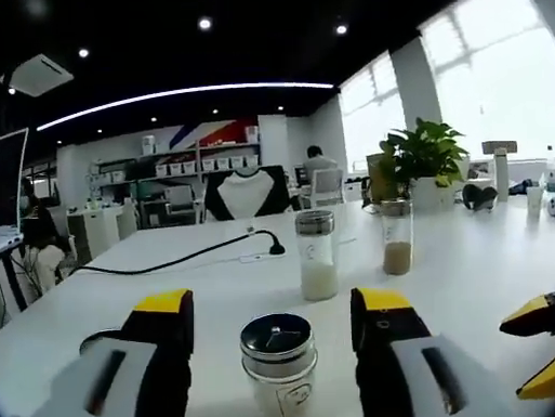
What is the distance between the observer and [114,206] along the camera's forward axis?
311.2 cm

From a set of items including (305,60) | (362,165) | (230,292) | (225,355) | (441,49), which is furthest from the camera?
(362,165)

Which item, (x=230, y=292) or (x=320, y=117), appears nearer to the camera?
(x=230, y=292)

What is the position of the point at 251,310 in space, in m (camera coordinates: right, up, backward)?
(-0.036, -0.143, -0.295)

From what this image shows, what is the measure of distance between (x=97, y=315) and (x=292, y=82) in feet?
13.44

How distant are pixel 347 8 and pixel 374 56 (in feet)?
3.37

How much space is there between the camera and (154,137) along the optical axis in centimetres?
445.2

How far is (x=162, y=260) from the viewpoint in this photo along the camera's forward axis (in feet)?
1.73

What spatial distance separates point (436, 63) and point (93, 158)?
6.76 meters

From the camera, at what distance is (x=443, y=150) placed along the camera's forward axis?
646 mm

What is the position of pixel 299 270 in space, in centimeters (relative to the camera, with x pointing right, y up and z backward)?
(4.1, -11.8, -42.3)

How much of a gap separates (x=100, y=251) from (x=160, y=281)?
3119 millimetres

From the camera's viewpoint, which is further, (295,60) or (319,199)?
(295,60)

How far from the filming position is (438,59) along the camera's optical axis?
1.68 metres

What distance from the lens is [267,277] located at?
15.94 inches

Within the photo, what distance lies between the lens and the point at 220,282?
1.296ft

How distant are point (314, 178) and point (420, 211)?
74.73 inches

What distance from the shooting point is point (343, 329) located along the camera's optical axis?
229mm

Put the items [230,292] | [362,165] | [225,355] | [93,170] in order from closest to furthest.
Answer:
[225,355]
[230,292]
[362,165]
[93,170]

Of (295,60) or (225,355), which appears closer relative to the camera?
(225,355)

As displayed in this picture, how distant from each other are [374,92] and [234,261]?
3.56 m

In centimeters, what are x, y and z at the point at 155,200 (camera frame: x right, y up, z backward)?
(-265.9, 12.7, -445.2)

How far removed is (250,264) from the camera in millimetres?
479
